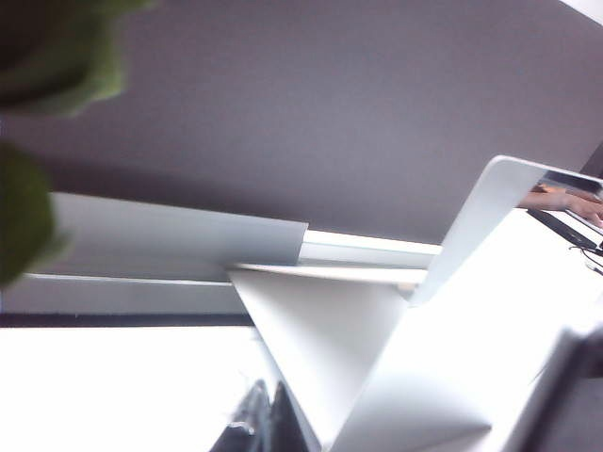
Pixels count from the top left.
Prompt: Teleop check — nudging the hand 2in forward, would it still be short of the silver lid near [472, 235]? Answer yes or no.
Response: Yes

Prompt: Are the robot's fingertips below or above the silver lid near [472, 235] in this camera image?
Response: Below

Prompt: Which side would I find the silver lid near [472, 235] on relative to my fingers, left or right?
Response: Right

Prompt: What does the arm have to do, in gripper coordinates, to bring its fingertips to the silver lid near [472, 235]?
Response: Right 3.4in, down 0.9in and forward 4.5in

